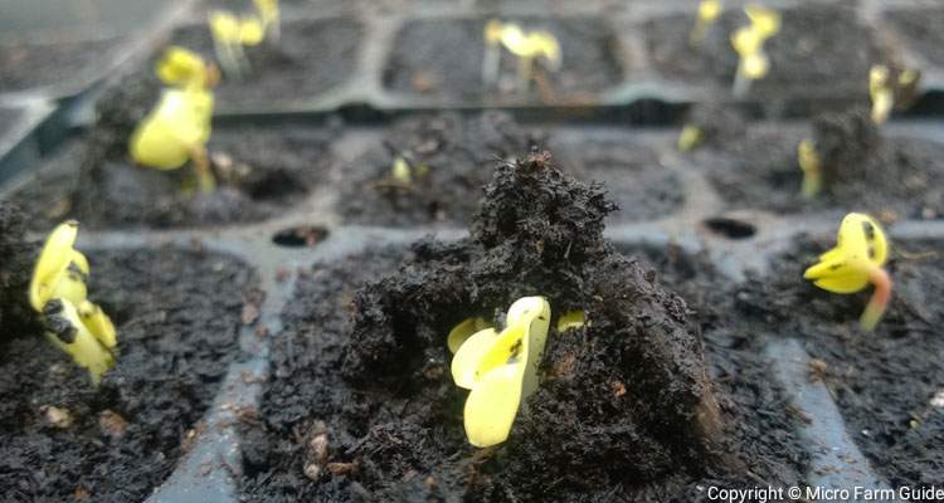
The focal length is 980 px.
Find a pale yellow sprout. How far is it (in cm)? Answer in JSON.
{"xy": [71, 303], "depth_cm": 8.4}
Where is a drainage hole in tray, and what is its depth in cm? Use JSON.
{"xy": [301, 237], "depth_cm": 10.8}
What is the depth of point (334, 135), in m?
0.132
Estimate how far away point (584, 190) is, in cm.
7.8
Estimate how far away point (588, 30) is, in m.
0.161
